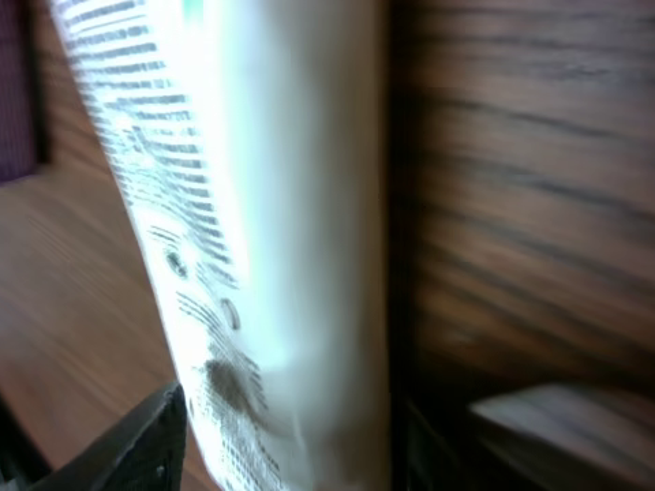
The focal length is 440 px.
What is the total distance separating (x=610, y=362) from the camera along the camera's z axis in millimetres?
69

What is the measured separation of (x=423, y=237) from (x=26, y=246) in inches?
9.03

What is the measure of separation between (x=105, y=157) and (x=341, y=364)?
0.110 m

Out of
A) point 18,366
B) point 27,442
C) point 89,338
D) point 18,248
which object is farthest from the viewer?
point 27,442

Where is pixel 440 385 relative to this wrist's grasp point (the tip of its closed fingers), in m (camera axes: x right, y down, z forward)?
(0.031, -0.007, -0.005)

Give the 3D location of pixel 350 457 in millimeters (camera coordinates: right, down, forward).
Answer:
(4, 42, 88)

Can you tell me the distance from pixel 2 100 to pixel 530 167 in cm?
16.7

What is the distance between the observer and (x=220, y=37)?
2.50 inches

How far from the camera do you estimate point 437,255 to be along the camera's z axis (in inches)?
3.17

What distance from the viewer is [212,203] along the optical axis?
0.080m

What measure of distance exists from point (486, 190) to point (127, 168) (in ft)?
0.332

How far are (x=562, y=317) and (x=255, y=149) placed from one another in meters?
0.054

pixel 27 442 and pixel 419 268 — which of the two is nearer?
pixel 419 268

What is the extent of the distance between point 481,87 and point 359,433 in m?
0.065

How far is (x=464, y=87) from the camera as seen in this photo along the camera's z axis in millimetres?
69

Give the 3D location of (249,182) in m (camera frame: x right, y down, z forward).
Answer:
(-0.013, -0.010, 0.071)

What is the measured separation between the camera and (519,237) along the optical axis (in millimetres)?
71

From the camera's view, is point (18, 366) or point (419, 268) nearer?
point (419, 268)

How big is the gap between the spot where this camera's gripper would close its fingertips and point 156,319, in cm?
8.1

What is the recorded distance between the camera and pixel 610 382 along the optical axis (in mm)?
70

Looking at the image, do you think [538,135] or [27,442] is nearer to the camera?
[538,135]

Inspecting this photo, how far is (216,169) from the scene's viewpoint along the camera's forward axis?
7.5 centimetres

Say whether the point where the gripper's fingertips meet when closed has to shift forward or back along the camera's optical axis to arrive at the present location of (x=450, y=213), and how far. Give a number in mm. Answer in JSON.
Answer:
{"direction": "back", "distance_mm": 18}

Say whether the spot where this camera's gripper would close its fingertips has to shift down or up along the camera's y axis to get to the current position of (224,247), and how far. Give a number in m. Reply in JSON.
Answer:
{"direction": "up", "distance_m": 0.034}

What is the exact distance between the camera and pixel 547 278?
0.071 metres

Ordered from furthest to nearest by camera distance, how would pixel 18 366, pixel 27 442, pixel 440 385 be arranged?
1. pixel 27 442
2. pixel 18 366
3. pixel 440 385

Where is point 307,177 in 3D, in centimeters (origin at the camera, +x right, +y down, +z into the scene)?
(-0.3, -1.1, 7.0)
